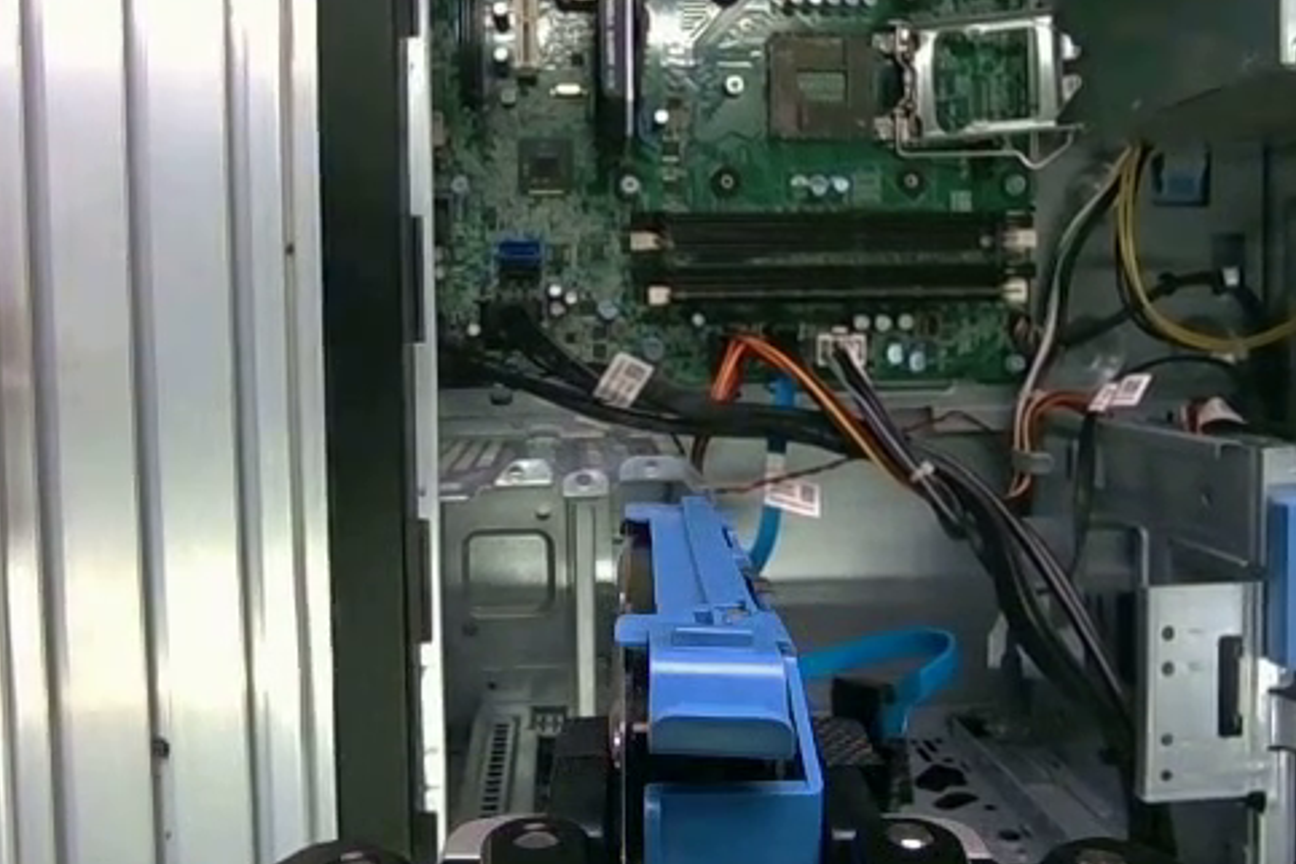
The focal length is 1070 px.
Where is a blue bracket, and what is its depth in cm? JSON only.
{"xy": [728, 830], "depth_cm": 12.2}
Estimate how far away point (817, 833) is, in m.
0.121
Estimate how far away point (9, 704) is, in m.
0.431
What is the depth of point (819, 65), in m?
0.425
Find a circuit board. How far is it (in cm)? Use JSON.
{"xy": [744, 199], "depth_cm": 42.6}
